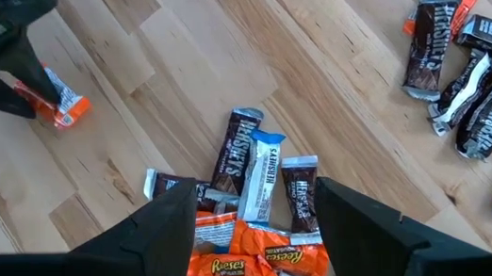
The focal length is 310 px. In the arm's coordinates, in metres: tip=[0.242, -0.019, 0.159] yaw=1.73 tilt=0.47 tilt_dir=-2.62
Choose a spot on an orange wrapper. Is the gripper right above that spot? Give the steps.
Orange wrapper: at (257, 240)
Where the gripper would land: (276, 174)
Error right in the image: about -0.016 m
Error up in the image: about -0.055 m
Image right, in the arm's axes = (cos(yaw), sin(yaw)) = (cos(1.73), sin(1.73)) = (-0.159, 0.987)
Image up, in the arm's axes = (-sin(yaw), cos(yaw)) = (-0.987, -0.159)
Move = error right * image right + error up * image up = -0.016 * (-0.159, 0.987) + (-0.055) * (-0.987, -0.159) = (0.057, -0.007) m
Target = tip + move = (0.242, -0.019) + (0.057, -0.007) = (0.299, -0.026) m
Distance to move = sqrt(0.057^2 + (-0.007)^2) = 0.057 m
Lined up (within 0.02 m)? 0.057 >= 0.02, so no
